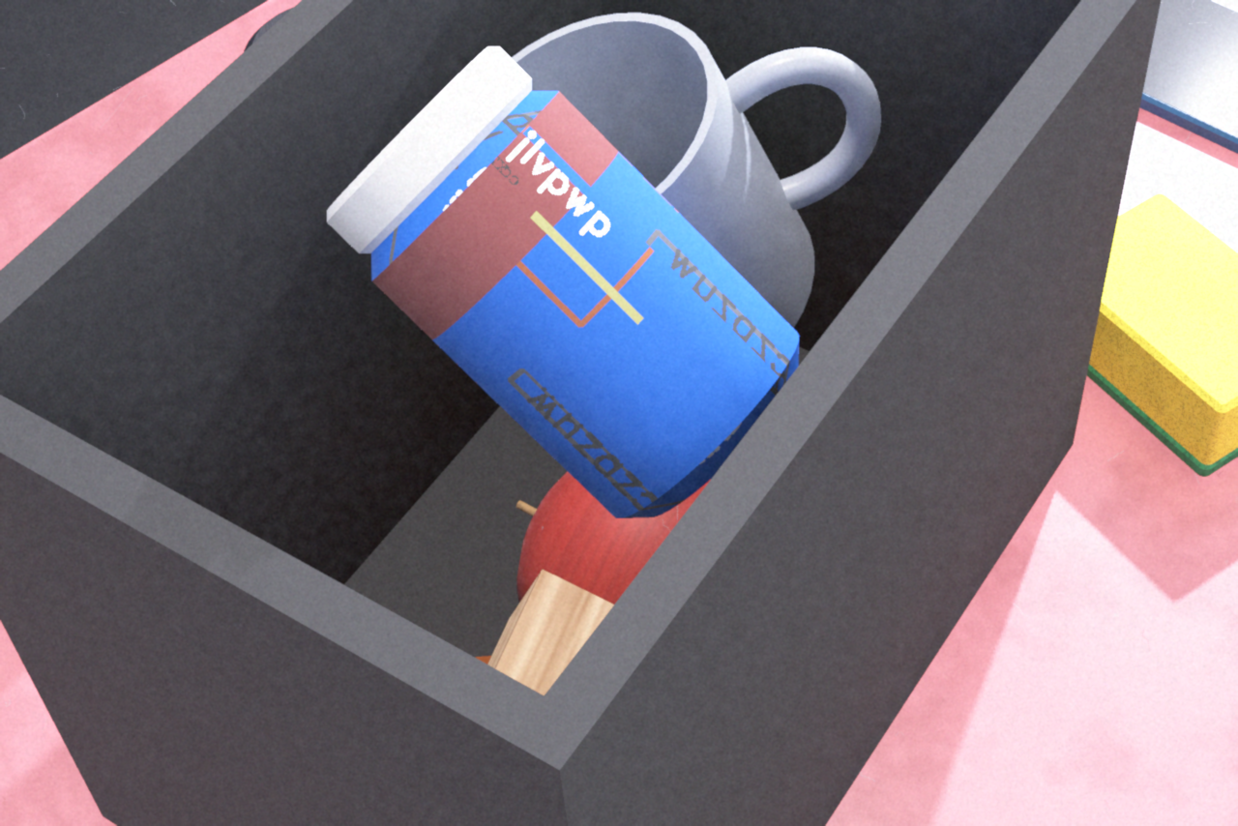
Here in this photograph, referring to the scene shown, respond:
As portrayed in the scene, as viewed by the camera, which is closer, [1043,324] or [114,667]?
[114,667]

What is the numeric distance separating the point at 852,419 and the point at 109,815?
0.30m

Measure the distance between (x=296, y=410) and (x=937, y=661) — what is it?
22.8 cm

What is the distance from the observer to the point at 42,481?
1.546 feet

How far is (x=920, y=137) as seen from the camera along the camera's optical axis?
0.65m

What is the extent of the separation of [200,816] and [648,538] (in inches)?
6.22

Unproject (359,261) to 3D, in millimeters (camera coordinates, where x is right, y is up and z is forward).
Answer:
(-80, 47, 630)

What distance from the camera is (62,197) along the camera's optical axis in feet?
2.77

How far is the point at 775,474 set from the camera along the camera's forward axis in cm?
45.8

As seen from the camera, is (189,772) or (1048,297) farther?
(1048,297)

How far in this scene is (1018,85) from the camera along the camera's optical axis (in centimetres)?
53.5

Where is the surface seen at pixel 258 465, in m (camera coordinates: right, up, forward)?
(-0.111, -0.016, 0.629)

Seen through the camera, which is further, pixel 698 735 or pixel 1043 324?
pixel 1043 324

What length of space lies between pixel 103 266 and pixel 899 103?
0.855ft

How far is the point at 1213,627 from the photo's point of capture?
0.68 meters

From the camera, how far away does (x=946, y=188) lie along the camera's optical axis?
512 millimetres

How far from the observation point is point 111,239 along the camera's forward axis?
523 mm

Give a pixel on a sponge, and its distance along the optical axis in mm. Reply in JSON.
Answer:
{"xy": [1172, 333], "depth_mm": 715}
